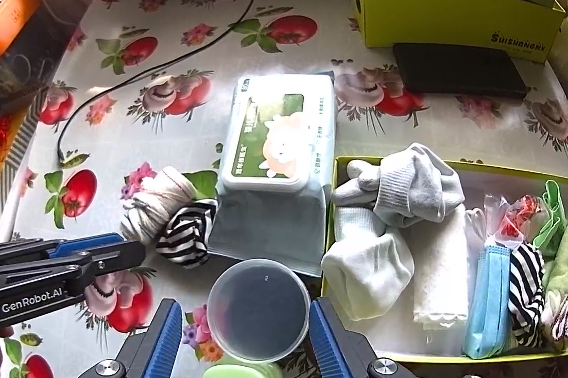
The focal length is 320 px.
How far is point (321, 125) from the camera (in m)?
0.231
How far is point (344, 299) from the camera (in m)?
0.215
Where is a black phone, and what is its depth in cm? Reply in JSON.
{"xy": [430, 68], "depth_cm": 27.4}
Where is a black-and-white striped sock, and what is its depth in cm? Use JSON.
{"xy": [182, 242], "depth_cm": 27.7}
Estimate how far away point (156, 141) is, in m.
0.358
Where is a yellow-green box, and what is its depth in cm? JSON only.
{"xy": [393, 12], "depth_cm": 25.9}
